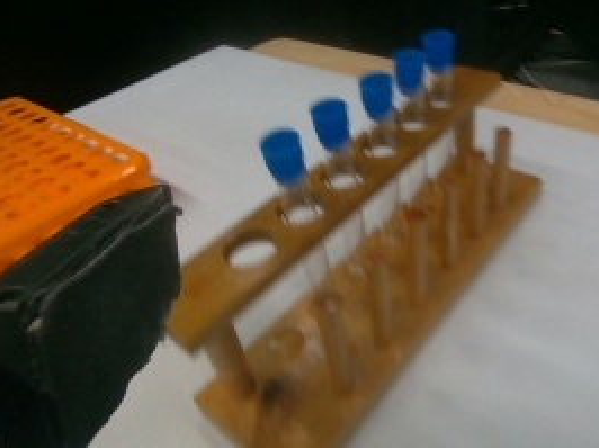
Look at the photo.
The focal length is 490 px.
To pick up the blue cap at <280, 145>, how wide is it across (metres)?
Best guess: 0.014 m.
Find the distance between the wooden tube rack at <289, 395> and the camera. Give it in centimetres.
Depth: 22.2 cm.
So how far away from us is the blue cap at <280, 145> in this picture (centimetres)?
Roughly 19.2 cm.
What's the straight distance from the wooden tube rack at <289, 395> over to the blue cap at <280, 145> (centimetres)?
approx 11.6 cm
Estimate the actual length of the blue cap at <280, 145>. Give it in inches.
About 0.8 in, I think.
